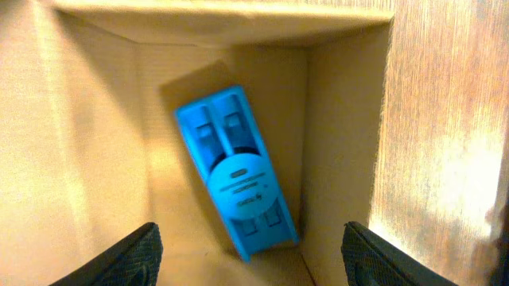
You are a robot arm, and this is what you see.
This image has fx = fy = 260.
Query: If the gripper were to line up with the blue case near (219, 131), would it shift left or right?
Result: left
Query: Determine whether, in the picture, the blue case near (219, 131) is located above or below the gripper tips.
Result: above
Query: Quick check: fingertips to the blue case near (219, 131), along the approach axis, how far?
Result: 0.099 m
